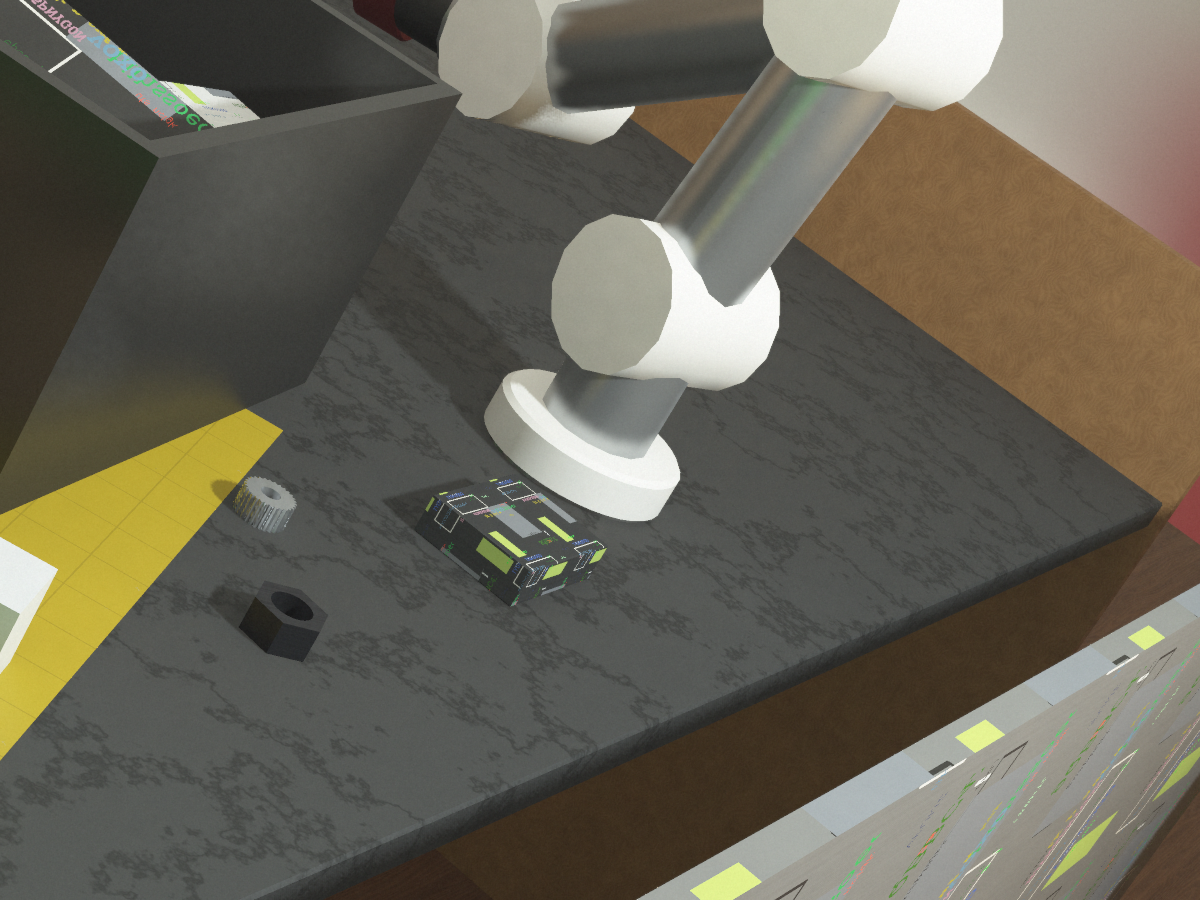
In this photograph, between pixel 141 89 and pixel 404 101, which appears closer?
pixel 141 89

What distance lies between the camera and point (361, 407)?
1688mm

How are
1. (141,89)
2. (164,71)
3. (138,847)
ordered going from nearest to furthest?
1. (138,847)
2. (141,89)
3. (164,71)

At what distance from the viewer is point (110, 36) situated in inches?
65.03

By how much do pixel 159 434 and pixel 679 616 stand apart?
0.375 metres

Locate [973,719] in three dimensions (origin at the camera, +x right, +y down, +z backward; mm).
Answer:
(188, 136, -1300)

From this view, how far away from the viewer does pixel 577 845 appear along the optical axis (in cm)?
283.1

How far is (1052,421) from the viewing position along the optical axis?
2.536 metres

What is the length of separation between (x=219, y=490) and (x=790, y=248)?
3.975ft

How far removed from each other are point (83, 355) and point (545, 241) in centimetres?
93.7

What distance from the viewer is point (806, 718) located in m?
2.689

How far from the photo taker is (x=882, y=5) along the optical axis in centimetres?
157.3

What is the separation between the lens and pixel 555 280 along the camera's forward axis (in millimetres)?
1734

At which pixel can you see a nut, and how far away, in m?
(283, 621), 1.339 m

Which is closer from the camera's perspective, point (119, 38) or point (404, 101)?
point (404, 101)

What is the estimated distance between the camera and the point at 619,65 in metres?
1.805

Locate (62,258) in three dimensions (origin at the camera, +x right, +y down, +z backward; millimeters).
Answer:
(-262, -93, -1255)

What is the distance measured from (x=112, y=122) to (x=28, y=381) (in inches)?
5.44
